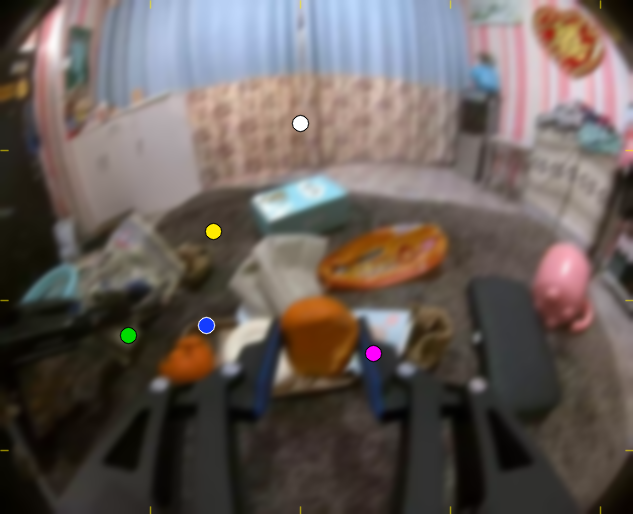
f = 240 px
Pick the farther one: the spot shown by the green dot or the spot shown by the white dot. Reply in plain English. The spot shown by the white dot is farther.
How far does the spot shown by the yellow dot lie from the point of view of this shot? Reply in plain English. Around 33.4 cm.
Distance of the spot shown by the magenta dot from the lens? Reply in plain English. Close to 8.7 cm.
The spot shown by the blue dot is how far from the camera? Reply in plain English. Depth: 20.0 cm.
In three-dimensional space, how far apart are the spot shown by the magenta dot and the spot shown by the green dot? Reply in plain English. Roughly 21.0 cm in a straight line.
